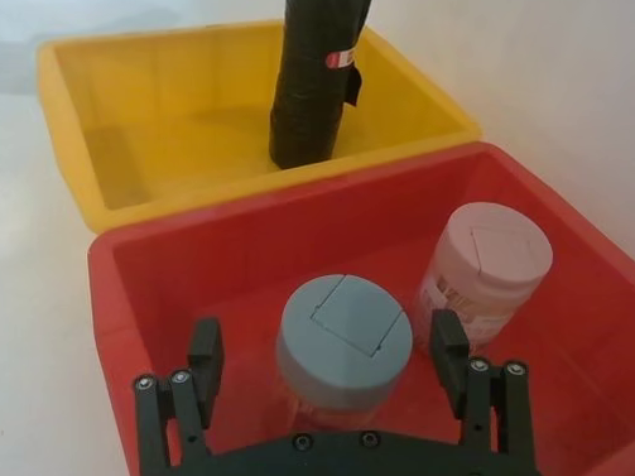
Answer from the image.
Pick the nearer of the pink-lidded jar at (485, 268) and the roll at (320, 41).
The pink-lidded jar.
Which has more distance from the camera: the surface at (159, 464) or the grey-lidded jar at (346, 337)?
The grey-lidded jar at (346, 337).
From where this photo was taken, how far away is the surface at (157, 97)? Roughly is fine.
37 cm.
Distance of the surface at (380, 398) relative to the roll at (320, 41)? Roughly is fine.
21 cm.
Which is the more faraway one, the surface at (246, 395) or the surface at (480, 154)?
The surface at (480, 154).
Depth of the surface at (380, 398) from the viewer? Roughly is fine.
18 cm.
